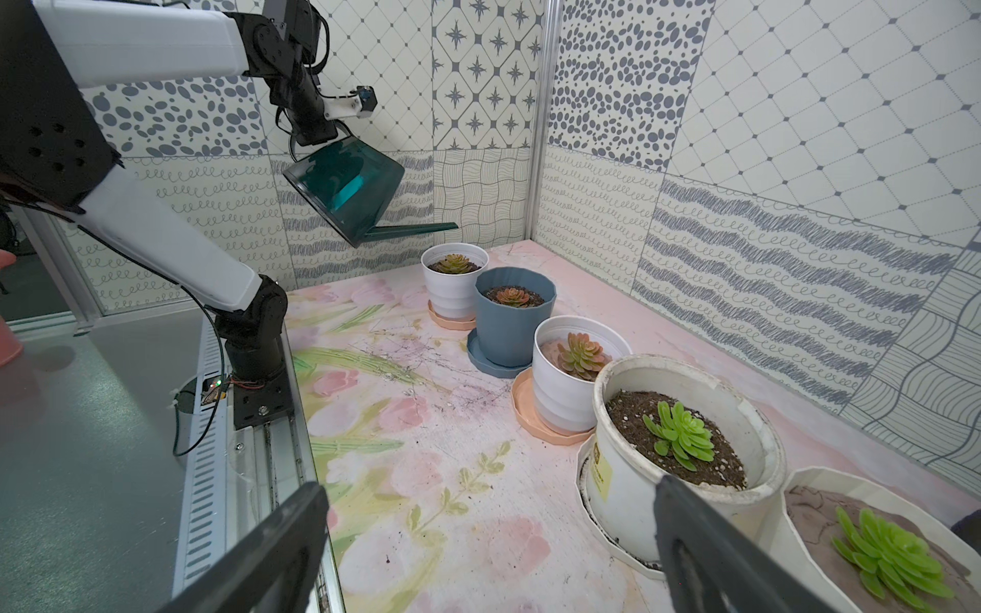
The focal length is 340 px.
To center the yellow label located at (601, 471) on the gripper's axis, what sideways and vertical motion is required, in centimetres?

To line the gripper up with the yellow label located at (601, 471) in its own frame, it should move 11.9 centimetres right and 22.2 centimetres down.

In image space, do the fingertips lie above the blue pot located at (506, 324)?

No.

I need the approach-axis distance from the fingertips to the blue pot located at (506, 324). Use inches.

Looking down the gripper's axis, the fingertips are behind the blue pot located at (506, 324) by 15.5 inches.

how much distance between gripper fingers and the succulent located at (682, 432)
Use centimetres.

Right now, the succulent located at (682, 432) is 31.6 centimetres from the gripper tips.

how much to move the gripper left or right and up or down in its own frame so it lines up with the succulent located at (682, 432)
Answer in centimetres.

Aligning the claw with the succulent located at (682, 432) in the gripper's own frame takes 19.1 centimetres right and 17.1 centimetres down.

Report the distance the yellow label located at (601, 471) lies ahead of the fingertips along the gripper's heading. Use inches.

Depth-wise, along the approach, the yellow label located at (601, 471) lies in front of the fingers by 7.3 inches.

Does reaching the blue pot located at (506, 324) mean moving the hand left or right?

The side of the gripper that the blue pot located at (506, 324) is on is the right.

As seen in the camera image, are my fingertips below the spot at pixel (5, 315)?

Yes.

